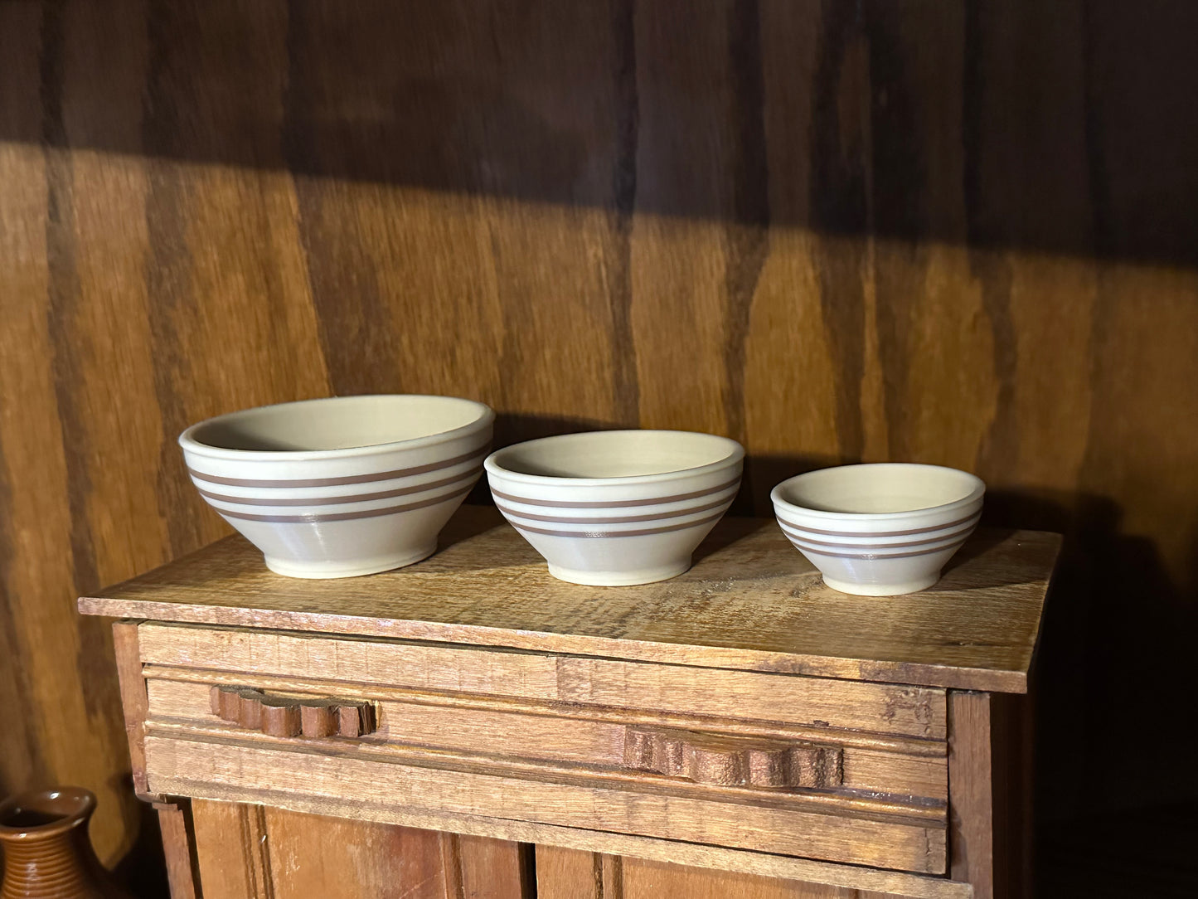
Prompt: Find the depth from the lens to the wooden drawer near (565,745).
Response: That's 6.1 inches.

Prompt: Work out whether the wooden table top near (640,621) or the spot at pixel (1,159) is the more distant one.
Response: The spot at pixel (1,159) is the farther one.

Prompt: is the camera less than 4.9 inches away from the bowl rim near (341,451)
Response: no

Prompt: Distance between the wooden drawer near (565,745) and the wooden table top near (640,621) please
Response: Close to 0.5 inches.

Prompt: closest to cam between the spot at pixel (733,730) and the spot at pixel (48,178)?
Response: Should be the spot at pixel (733,730).

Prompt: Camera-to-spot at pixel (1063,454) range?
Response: I'd estimate 7.1 inches.

